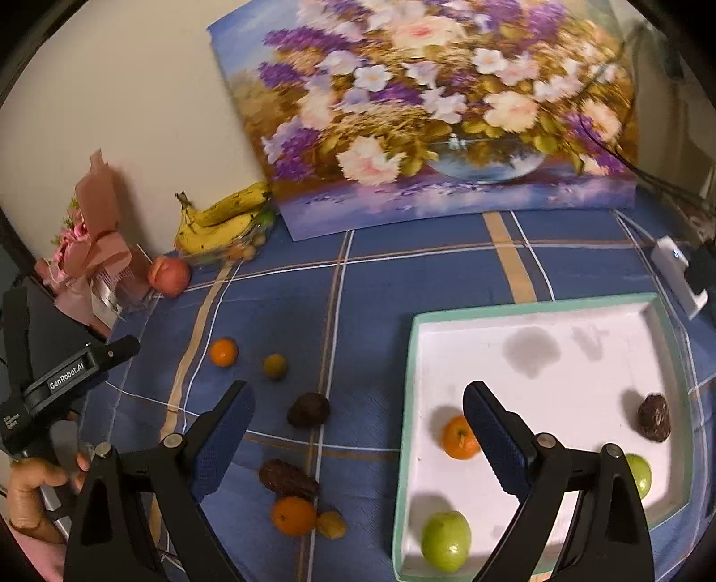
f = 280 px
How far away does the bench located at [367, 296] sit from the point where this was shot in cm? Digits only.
31.1
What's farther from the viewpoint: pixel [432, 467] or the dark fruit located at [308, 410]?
dark fruit located at [308, 410]
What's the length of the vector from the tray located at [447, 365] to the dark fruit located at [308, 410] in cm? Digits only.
13.1
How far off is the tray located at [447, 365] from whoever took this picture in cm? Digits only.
23.6
